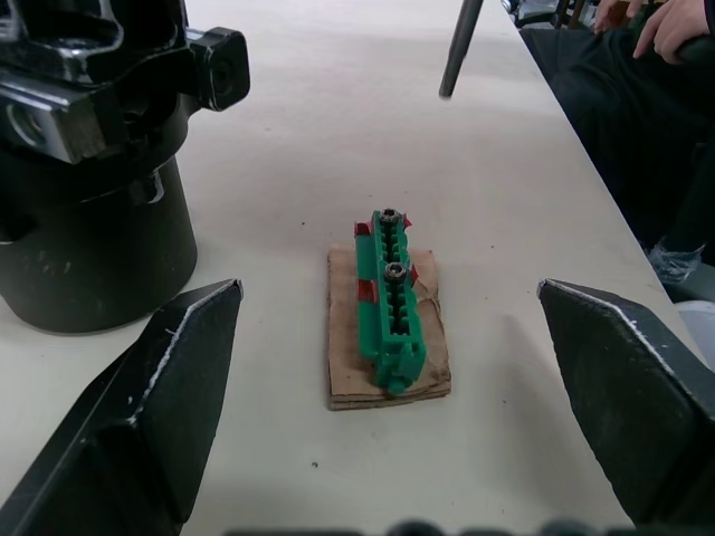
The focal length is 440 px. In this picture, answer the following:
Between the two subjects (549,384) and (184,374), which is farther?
(549,384)

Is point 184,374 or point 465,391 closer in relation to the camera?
point 184,374

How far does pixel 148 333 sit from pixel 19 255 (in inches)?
1.58

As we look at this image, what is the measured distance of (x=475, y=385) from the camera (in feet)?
0.323

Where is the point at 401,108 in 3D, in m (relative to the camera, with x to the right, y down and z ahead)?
(0.022, -0.075, 0.206)

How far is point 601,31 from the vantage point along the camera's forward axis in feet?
2.746

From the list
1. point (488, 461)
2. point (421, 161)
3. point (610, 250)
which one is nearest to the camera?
point (488, 461)

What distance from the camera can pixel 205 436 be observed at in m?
0.079

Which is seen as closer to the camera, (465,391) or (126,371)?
(126,371)

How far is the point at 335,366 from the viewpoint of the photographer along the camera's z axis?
0.099 meters

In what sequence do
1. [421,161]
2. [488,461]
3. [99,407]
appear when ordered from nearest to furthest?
1. [99,407]
2. [488,461]
3. [421,161]

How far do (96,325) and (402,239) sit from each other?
0.076 meters

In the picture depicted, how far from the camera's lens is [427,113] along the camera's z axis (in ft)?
0.671

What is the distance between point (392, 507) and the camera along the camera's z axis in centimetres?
8.0

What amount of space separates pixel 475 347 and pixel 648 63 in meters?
0.835

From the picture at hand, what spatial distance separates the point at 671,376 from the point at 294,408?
66 millimetres

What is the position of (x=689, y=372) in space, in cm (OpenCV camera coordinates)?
(4.7, 1.5, 6.0)

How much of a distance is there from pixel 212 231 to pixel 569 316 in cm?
9.8

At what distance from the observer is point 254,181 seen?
0.152 metres

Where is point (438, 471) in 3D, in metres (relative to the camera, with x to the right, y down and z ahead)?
(0.016, 0.039, 0.085)

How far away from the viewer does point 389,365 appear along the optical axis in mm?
92

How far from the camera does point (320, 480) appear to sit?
82 millimetres

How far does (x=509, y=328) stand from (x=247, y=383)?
2.57 inches
